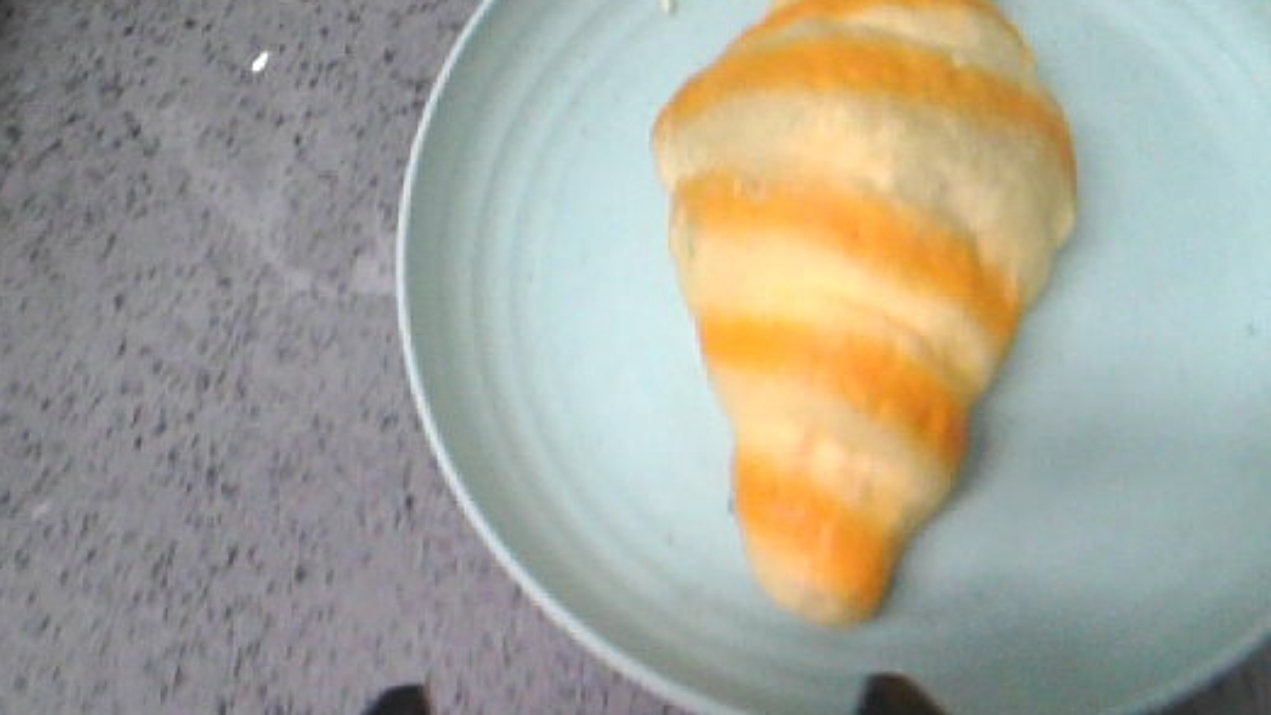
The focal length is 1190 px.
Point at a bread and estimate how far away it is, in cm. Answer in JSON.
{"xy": [868, 166], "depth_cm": 21.6}
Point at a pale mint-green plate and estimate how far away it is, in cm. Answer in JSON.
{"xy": [1196, 417], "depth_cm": 24.3}
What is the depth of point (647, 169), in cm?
27.0
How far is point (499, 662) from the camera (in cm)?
24.8
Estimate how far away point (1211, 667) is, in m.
0.21
